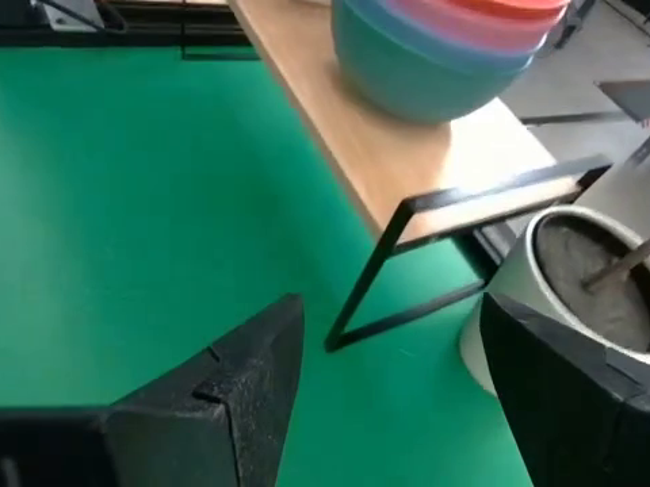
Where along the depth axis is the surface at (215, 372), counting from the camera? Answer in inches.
The surface at (215, 372) appears at a camera distance of 2.6 in.
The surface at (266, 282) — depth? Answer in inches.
The surface at (266, 282) sits 15.3 in from the camera.
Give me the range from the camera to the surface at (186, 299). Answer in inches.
In camera coordinates, the surface at (186, 299) has a depth of 14.3 in.
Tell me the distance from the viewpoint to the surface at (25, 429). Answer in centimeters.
The camera sees the surface at (25, 429) at a depth of 3.5 cm.
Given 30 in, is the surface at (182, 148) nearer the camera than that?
Yes
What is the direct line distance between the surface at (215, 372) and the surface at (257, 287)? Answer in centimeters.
As the crow flies, the surface at (215, 372) to the surface at (257, 287) is 32.0 cm.
